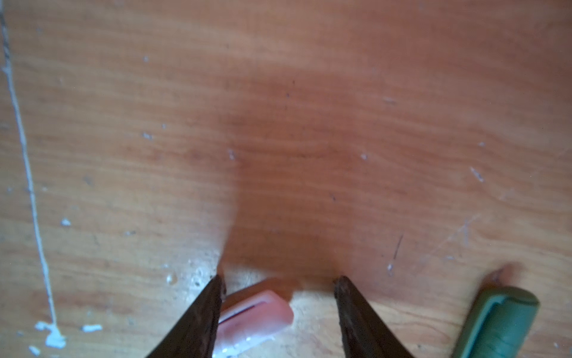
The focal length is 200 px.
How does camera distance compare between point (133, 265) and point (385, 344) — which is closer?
point (385, 344)

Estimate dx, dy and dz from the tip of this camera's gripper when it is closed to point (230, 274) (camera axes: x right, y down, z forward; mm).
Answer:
(-22, -5, 2)

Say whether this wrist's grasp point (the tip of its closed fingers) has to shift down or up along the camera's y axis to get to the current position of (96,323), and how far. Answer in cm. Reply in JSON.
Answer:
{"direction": "down", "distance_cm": 2.1}

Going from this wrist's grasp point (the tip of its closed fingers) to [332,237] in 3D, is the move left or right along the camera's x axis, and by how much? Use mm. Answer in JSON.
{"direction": "right", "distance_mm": 26}

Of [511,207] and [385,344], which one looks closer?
[385,344]

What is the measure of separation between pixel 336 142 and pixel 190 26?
7.4cm

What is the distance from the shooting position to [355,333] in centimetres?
7.5

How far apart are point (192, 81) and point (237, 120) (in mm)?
24

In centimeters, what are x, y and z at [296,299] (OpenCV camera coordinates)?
(0.8, 5.8, 9.8)

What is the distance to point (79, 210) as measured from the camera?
0.093 metres

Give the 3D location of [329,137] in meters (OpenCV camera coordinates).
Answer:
(0.021, -0.015, 0.086)

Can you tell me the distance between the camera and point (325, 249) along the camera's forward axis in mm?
94

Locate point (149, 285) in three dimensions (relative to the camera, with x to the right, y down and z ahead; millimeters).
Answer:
(-64, 51, 98)

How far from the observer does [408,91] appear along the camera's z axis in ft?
0.273

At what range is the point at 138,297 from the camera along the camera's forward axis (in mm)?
99

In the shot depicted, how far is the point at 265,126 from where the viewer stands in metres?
0.086

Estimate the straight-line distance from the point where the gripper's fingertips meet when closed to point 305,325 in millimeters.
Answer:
26

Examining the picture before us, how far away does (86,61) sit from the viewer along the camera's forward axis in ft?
0.272

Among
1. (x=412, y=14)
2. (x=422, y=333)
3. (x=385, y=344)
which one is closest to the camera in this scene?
(x=385, y=344)

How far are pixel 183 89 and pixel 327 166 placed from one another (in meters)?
0.068

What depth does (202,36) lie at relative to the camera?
81 mm

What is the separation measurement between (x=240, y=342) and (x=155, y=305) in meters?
0.046

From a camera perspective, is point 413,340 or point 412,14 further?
point 413,340

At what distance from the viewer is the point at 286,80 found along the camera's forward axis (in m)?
0.083

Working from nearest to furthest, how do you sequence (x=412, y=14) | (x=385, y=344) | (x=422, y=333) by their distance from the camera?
(x=385, y=344)
(x=412, y=14)
(x=422, y=333)

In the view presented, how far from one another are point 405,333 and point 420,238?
0.157ft

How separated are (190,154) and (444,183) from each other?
0.113 metres
